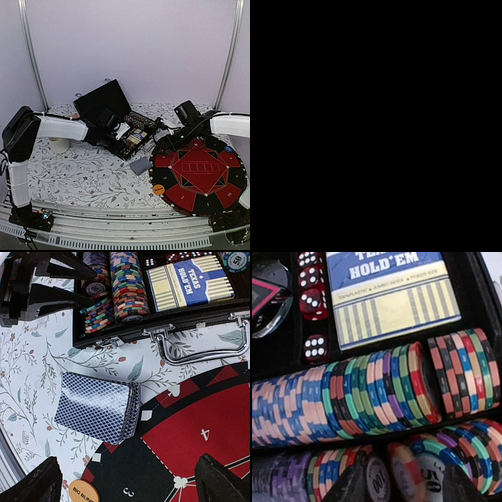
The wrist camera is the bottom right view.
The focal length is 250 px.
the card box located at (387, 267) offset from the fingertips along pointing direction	0.076 meters
